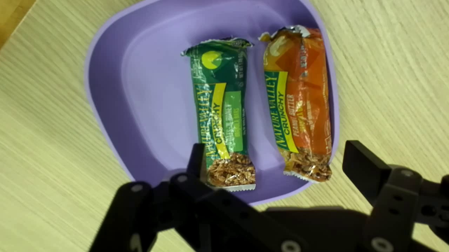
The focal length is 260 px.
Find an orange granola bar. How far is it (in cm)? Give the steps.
Location: (303, 97)
Opposite edges: (270, 108), (328, 100)
Apparent size = √((328 - 270)² + (108 - 100)²) = 59 px
Real size ≈ 4.3 cm
Depth = focal length · real size / apparent size = 260 · 4.3 / 59 = 18.9 cm
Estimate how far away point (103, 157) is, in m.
0.258
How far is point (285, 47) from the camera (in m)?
0.169
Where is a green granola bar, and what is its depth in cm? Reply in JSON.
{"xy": [222, 115], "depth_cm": 20.0}
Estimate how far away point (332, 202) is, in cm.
26.7
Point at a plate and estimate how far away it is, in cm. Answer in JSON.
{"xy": [154, 87], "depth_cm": 22.1}
